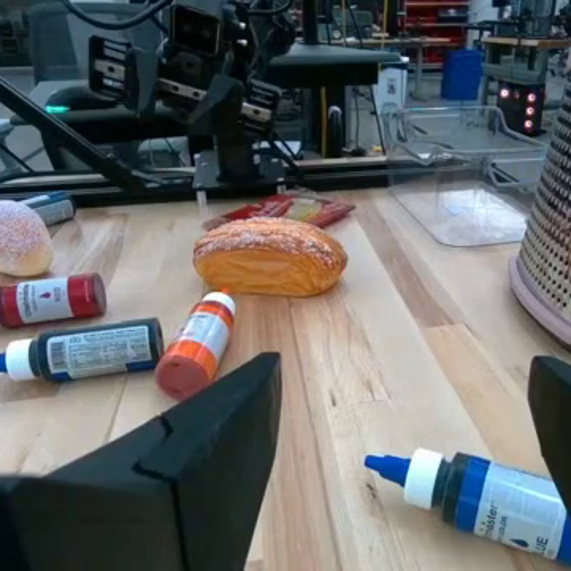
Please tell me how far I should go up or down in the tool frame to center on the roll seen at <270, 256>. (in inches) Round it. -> Down 3 inches.
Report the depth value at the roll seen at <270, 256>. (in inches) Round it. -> About 17 inches.
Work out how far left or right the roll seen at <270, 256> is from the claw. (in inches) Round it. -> Left 3 inches.
